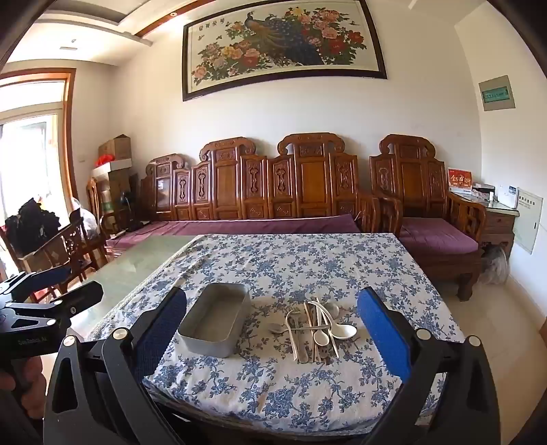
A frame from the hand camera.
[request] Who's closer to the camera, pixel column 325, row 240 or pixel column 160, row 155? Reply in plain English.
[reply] Closer: pixel column 325, row 240
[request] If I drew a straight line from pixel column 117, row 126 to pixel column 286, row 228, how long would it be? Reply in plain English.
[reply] That's roughly 2.42 m.
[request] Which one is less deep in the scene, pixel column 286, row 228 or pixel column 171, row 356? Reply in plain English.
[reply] The closer one is pixel column 171, row 356.
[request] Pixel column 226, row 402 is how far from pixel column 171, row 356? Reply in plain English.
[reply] Around 0.17 m, point to point.
